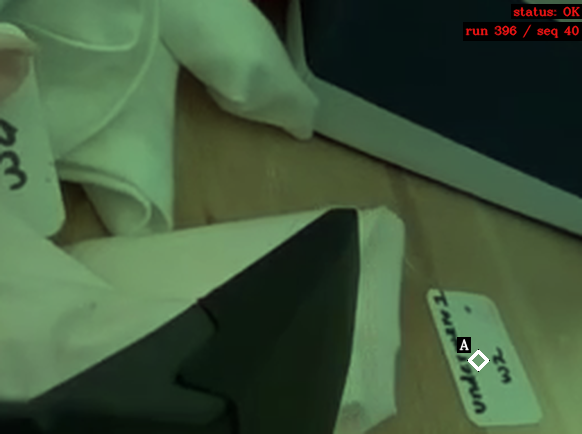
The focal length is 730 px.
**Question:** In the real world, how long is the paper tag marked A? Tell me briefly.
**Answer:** From one end to the other, the paper tag marked A is roughly 50 mm.

